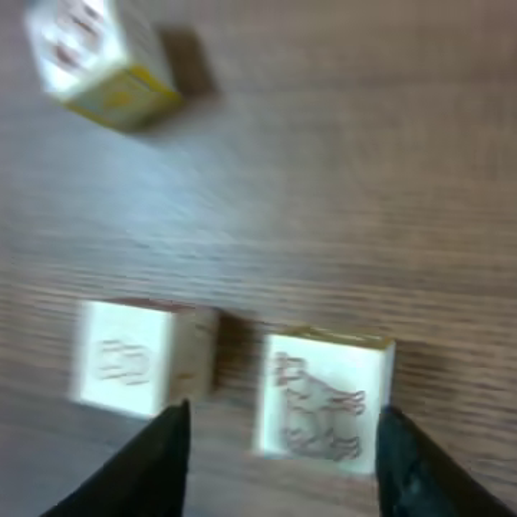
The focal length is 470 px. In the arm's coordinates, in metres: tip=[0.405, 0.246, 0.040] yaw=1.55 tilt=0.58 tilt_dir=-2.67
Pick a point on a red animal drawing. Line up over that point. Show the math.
Red animal drawing: at (320, 410)
Going straight down, the gripper lands at: (306, 405)
Offset right in the picture ≈ 0.003 m
Offset up in the picture ≈ -0.001 m
Picture right, in the arm's axes = (cos(yaw), sin(yaw)) = (cos(1.55), sin(1.55)) = (0.021, 1.000)
Picture up, in the arm's axes = (-sin(yaw), cos(yaw)) = (-1.000, 0.021)
Move = offset right · picture right + offset up · picture up = 0.003 · (0.021, 1.000) + (-0.001) · (-1.000, 0.021) = (0.001, 0.003) m
Goal = tip + move = (0.405, 0.246) + (0.001, 0.003) = (0.406, 0.249) m
Length of the move = √(0.001² + 0.003²) = 0.003 m
Lined up before the move (within 0.02 m)? 0.003 < 0.02, so yes
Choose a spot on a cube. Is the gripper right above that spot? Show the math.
Cube: at (326, 368)
Going straight down, the gripper lands at: (306, 405)
Offset right in the picture ≈ 0.005 m
Offset up in the picture ≈ 0.009 m
Picture right, in the arm's axes = (cos(yaw), sin(yaw)) = (cos(1.55), sin(1.55)) = (0.021, 1.000)
Picture up, in the arm's axes = (-sin(yaw), cos(yaw)) = (-1.000, 0.021)
Move = offset right · picture right + offset up · picture up = 0.005 · (0.021, 1.000) + 0.009 · (-1.000, 0.021) = (-0.009, 0.005) m
Goal = tip + move = (0.405, 0.246) + (-0.009, 0.005) = (0.396, 0.251) m
Length of the move = √((-0.009)² + 0.005²) = 0.010 m
Lined up (within 0.02 m)? 0.010 < 0.02, so yes
